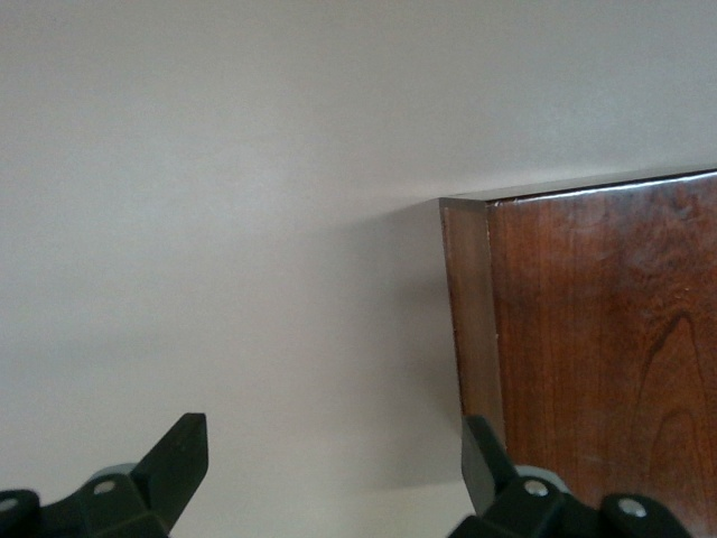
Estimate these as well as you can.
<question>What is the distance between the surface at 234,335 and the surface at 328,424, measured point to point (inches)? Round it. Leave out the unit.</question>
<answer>7</answer>
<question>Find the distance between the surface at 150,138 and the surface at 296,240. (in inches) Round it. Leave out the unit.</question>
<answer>9</answer>
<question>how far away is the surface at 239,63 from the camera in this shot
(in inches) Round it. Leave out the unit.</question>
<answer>21</answer>
